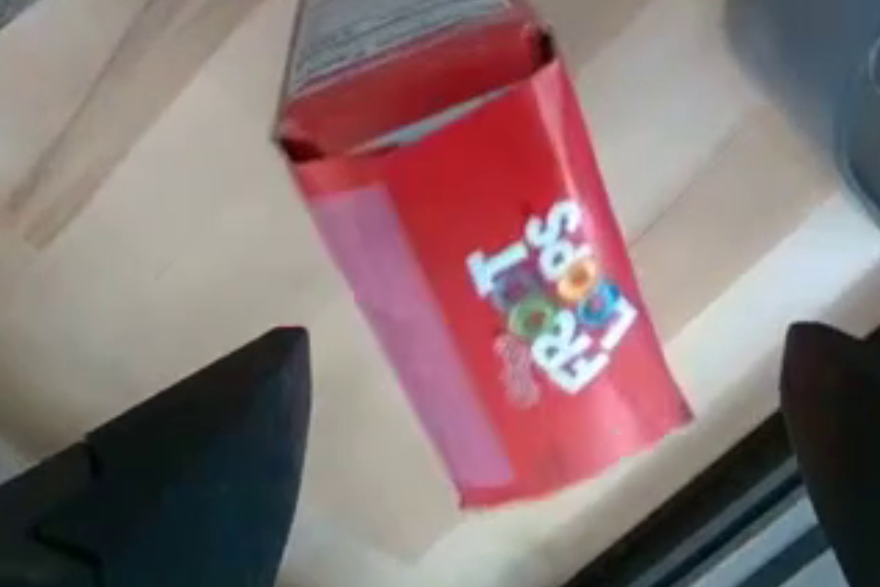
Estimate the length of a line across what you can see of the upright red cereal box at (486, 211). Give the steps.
Physical size ≈ 3.8 cm
Endpoints: (341, 272), (596, 166)
Size in the image = sqrt((596 - 341)^2 + (272 - 166)^2) = 276 px
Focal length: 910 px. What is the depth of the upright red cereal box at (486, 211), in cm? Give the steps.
Depth = focal length * physical size / size in the image = 910 * 3.8 / 276 = 12.5 cm
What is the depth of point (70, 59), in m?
0.227
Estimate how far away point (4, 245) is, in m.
0.246
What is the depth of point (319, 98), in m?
0.125
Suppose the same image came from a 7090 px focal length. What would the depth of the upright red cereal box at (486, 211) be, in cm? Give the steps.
Depth = focal length * physical size / size in the image = 7090 * 3.8 / 276 = 97.6 cm
